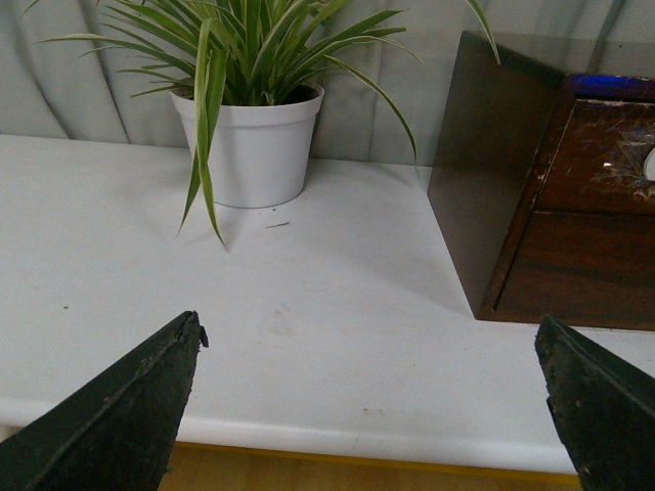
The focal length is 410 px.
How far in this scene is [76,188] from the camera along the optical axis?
0.509 meters

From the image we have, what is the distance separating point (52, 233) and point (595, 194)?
499mm

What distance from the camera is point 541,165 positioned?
10.81 inches

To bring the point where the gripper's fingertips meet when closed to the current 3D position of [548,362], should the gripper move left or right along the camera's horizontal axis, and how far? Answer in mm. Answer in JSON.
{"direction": "right", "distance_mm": 41}

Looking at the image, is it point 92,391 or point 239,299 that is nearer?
point 92,391

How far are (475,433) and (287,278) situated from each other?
0.674 ft

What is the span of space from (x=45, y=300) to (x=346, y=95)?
1.422 feet

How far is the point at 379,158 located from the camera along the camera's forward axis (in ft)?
2.068

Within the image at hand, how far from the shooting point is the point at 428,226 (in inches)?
19.49

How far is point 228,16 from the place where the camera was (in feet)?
1.361

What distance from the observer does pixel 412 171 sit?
626 millimetres

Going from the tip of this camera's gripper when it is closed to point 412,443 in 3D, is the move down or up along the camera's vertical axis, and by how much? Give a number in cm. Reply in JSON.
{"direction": "down", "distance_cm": 10.4}

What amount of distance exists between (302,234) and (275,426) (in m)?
0.236

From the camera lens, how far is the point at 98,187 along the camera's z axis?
516mm

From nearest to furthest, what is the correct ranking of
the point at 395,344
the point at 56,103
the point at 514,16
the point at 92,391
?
the point at 92,391 < the point at 395,344 < the point at 514,16 < the point at 56,103

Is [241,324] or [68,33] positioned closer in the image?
[241,324]

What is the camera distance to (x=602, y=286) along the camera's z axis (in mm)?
327

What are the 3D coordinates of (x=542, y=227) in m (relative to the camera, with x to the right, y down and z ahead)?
(0.158, -0.018, 0.298)

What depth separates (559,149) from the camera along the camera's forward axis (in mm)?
268

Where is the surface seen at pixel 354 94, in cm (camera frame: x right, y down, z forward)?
(3.8, -21.8, 56.6)

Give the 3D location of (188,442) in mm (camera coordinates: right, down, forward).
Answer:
(-90, 124, 263)

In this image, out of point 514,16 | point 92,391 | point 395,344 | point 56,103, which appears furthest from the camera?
point 56,103

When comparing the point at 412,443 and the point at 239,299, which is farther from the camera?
the point at 239,299

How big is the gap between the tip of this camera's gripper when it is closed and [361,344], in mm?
232

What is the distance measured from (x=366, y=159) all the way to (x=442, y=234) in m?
0.211

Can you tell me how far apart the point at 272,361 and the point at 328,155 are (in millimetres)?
403

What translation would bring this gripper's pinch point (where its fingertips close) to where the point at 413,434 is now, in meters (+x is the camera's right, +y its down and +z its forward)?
(0.046, 0.100, 0.161)
